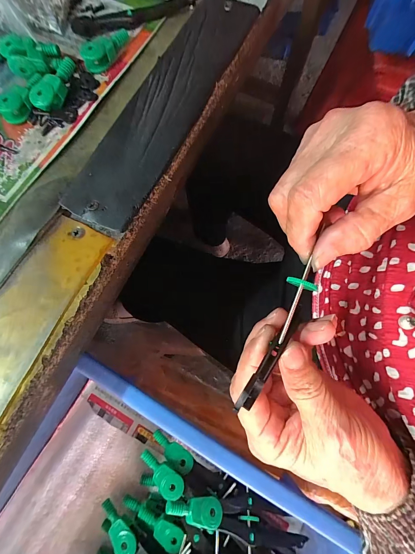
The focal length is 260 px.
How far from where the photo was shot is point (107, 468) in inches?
10.02

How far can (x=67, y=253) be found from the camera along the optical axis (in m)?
0.18

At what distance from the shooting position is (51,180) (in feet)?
0.62

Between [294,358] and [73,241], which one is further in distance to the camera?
[73,241]

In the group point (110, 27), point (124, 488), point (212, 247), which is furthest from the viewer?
point (212, 247)

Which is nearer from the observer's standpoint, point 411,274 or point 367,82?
point 411,274

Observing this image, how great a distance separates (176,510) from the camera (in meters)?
0.20

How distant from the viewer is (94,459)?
0.832 ft

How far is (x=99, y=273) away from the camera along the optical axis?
0.18 m

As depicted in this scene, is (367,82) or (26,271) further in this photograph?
(367,82)

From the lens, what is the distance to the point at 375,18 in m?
0.36

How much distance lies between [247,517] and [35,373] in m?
0.20

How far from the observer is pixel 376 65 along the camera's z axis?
469 millimetres

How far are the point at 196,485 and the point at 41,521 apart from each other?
15.1 centimetres

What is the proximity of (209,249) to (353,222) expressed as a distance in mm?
677

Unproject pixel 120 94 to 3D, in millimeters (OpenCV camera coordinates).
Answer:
(-71, -148, 212)

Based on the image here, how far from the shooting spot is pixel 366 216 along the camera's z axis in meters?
0.14

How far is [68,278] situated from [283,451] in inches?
6.73

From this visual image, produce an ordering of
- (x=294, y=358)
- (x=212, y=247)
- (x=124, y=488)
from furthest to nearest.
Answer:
(x=212, y=247) > (x=124, y=488) > (x=294, y=358)

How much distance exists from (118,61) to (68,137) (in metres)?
0.09

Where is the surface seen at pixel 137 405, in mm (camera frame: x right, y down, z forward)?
(-55, 101, 207)

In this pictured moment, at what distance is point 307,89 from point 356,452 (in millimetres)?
1335

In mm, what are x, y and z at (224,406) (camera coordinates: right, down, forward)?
(19, 147, 300)
